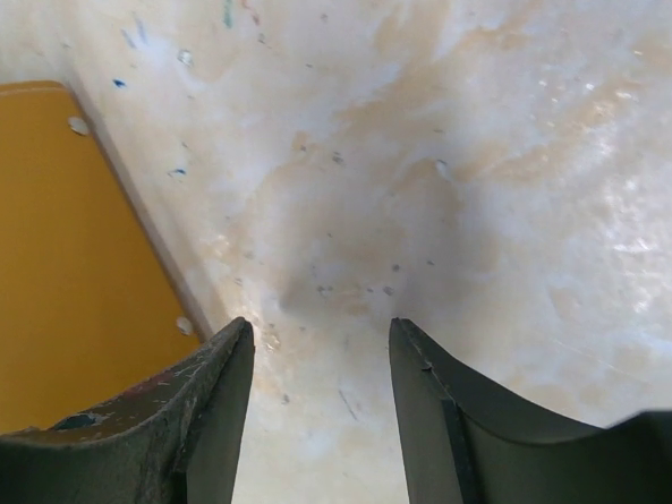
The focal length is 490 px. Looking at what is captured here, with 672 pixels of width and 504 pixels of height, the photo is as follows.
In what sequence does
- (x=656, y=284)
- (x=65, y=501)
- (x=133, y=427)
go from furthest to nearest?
1. (x=656, y=284)
2. (x=133, y=427)
3. (x=65, y=501)

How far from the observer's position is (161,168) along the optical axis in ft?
0.529

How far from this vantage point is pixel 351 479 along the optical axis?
0.557 ft

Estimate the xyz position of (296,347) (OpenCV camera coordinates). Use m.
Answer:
(-0.013, 0.032, 0.163)

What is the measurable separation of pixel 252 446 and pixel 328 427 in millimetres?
32

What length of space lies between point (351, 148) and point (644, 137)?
76 mm

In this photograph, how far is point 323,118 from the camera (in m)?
0.144

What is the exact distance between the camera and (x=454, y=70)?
0.431 ft

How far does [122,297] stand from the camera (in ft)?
0.495

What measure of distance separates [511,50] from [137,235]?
126 millimetres

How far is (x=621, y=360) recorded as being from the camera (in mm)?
137

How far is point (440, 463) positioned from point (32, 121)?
147 mm

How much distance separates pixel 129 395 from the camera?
8.7 cm

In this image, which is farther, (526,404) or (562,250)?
(562,250)

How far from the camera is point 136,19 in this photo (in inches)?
5.97

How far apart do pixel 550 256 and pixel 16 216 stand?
5.94 inches

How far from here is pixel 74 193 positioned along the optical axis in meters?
0.150

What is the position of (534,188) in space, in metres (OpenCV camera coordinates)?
(0.054, -0.017, 0.133)

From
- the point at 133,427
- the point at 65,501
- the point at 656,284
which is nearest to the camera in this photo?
the point at 65,501

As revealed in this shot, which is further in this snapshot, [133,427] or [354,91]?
[354,91]

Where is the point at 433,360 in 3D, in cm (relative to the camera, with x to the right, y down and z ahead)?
(2.1, 2.3, 10.5)

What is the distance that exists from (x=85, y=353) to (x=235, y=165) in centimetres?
7.1

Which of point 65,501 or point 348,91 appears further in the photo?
point 348,91
